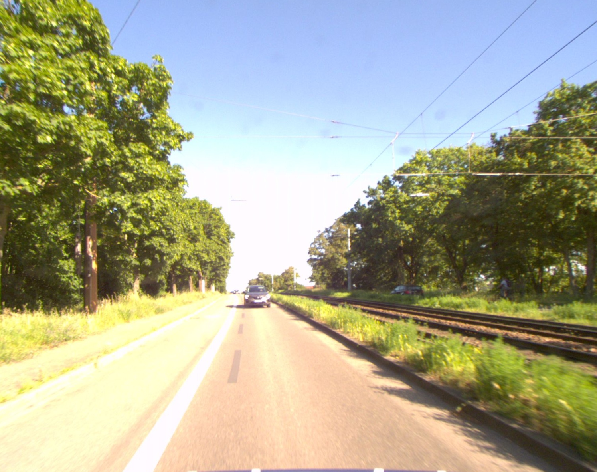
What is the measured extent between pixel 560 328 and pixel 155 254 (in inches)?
695

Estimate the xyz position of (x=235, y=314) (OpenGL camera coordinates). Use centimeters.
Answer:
(-363, -440, -1972)

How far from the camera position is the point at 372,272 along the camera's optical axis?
70695 millimetres

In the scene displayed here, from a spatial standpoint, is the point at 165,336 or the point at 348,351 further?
the point at 165,336

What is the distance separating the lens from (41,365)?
6.66 m

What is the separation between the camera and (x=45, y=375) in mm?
5859

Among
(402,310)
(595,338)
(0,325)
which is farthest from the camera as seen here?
(402,310)

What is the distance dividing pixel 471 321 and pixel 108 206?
1378cm

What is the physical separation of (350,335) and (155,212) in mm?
6041

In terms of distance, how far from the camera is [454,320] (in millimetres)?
14420

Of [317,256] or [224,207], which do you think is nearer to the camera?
[224,207]

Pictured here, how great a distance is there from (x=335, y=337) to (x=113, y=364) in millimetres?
5978

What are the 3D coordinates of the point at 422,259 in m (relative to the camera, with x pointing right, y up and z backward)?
(17.02, -3.52, -53.39)

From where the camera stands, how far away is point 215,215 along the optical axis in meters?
42.5

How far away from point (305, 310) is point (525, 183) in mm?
14698

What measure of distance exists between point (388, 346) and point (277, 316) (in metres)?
11.1

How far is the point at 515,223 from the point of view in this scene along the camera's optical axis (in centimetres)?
2440

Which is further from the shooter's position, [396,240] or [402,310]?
[396,240]

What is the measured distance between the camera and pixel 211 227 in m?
47.4

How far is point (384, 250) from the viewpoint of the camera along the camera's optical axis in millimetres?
41521

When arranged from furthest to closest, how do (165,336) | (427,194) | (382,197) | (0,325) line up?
(382,197), (427,194), (165,336), (0,325)

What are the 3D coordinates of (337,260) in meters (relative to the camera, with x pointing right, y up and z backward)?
(6.50, -4.54, -65.02)

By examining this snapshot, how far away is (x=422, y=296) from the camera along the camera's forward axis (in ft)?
78.6
